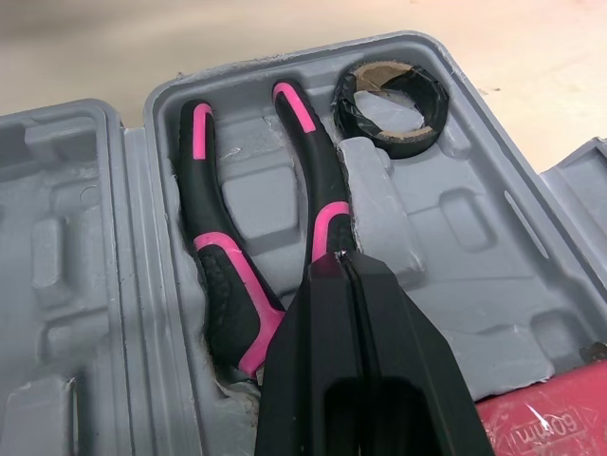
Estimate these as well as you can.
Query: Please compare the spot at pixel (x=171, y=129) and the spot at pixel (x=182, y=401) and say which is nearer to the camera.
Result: the spot at pixel (x=182, y=401)
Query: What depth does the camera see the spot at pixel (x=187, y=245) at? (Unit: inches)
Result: 4.6 inches
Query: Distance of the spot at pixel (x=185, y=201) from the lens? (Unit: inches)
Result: 4.9 inches
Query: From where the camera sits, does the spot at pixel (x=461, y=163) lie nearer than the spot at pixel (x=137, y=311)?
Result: no
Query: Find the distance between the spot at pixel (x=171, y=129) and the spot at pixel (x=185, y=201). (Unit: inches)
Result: 1.4 inches
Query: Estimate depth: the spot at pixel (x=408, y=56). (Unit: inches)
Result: 6.2 inches
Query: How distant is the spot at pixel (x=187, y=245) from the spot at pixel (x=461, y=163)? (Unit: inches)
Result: 3.9 inches
